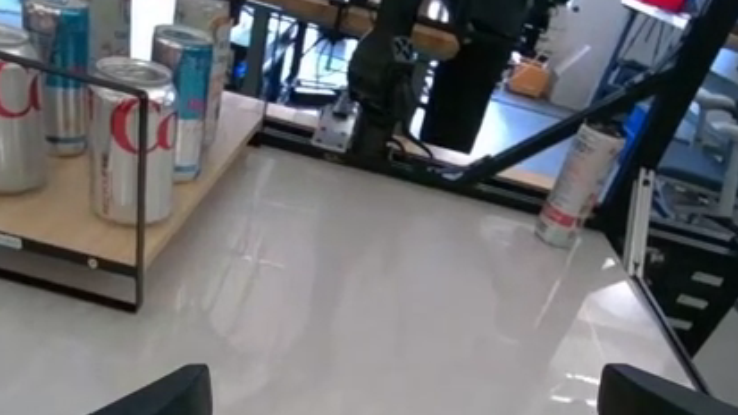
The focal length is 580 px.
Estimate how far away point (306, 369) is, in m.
0.473
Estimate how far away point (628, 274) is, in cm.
81.2
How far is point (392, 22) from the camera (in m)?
0.727
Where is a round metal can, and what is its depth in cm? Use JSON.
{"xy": [183, 45], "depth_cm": 49.6}
